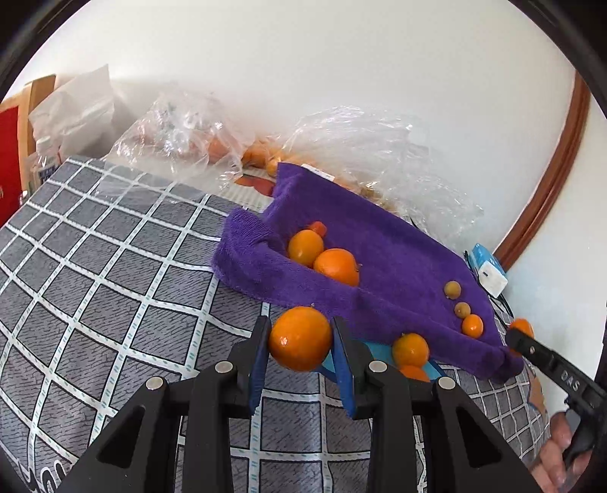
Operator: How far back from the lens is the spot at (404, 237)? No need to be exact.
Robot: The camera is 34cm from the spot at (404, 237).
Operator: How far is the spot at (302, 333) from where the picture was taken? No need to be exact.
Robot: I'd estimate 10cm.
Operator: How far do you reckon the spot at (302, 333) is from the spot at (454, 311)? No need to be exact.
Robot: Around 27cm, point to point.
